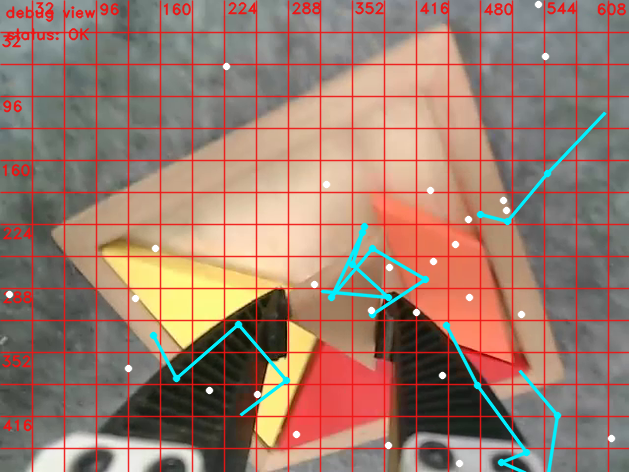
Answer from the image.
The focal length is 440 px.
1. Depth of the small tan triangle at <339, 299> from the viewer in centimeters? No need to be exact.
12 cm
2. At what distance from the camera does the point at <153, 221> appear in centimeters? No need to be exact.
13 cm
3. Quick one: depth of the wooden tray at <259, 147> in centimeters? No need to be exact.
12 cm
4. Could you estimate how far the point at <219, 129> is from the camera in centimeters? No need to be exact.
12 cm
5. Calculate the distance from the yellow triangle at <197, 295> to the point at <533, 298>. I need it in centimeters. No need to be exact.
10 cm
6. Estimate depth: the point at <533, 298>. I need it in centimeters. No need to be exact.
14 cm
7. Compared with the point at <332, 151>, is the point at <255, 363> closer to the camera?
yes
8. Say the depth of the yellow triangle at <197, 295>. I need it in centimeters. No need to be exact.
14 cm
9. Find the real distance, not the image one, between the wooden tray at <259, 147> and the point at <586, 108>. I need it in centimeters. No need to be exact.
9 cm
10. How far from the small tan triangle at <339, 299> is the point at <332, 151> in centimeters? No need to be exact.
4 cm
